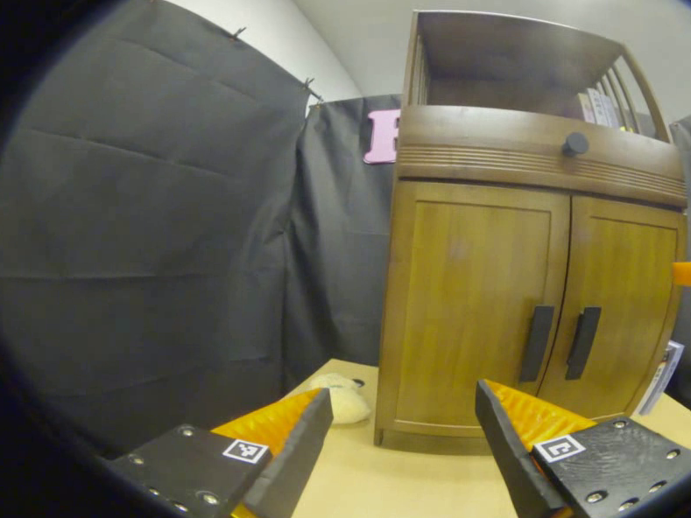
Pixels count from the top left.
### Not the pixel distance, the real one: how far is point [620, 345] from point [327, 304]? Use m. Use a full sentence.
The 3D distance between point [620, 345] and point [327, 304] comes to 0.937m.

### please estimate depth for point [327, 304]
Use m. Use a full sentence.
Point [327, 304] lies at roughly 1.054m from the camera.

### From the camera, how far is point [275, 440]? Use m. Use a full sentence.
Point [275, 440] is at a depth of 0.088m.

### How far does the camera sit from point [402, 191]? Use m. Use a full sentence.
Point [402, 191] appears at a camera distance of 0.377m.

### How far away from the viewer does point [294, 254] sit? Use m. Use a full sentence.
The distance between the lens and point [294, 254] is 1.072m.

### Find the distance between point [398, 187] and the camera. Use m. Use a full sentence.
From the lens, point [398, 187] is about 0.378m away.

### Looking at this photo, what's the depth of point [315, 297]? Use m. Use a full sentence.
The z-distance from the camera to point [315, 297] is 1.063m.

